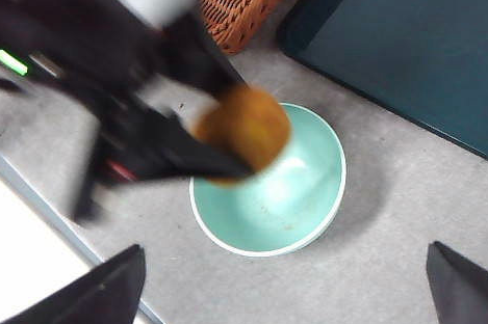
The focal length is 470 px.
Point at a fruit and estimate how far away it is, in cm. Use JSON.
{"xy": [245, 128], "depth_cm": 27.0}
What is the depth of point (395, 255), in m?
0.35
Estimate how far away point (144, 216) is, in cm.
42.2
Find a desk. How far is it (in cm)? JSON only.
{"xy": [403, 273], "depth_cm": 34.6}
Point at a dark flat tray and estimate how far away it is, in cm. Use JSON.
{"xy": [444, 44], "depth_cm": 40.8}
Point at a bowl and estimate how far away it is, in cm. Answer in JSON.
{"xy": [304, 199], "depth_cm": 38.9}
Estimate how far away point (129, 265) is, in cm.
11.1
